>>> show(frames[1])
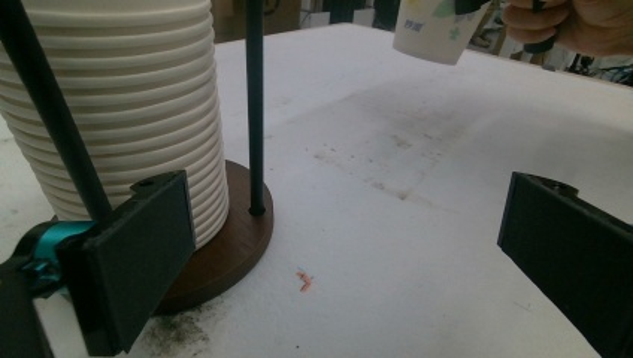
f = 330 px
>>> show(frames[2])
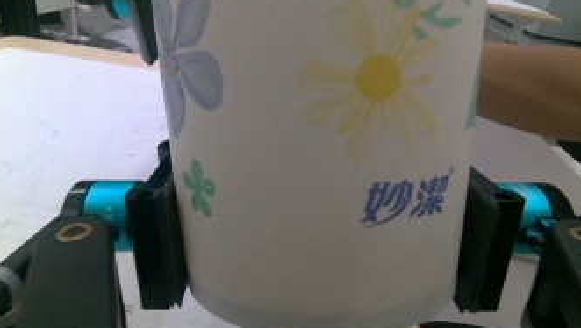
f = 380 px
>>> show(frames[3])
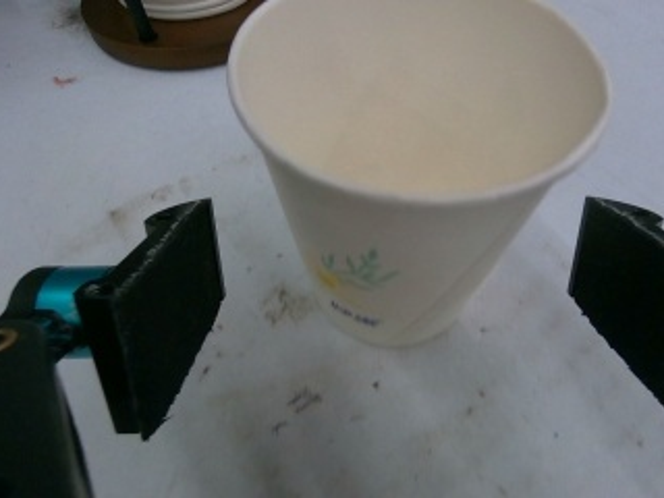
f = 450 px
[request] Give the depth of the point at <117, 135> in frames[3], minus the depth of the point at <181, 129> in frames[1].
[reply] 3.1 inches
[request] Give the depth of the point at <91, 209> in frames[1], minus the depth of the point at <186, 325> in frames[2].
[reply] -4.7 inches
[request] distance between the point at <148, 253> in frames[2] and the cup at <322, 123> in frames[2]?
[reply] around 1.6 inches
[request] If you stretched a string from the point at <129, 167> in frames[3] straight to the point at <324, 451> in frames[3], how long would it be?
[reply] around 5.2 inches
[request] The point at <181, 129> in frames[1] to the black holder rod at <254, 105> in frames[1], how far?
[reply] around 1.3 inches
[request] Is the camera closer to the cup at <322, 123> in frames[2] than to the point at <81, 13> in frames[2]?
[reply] yes
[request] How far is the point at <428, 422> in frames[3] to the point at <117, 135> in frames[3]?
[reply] around 6.5 inches
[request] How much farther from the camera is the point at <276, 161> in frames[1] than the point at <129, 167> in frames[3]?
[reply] 2.0 inches
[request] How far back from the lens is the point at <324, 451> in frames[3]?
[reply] around 4.7 inches
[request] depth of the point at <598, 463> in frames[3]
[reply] around 4.5 inches
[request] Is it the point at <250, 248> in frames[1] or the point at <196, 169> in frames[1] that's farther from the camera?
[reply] the point at <250, 248> in frames[1]
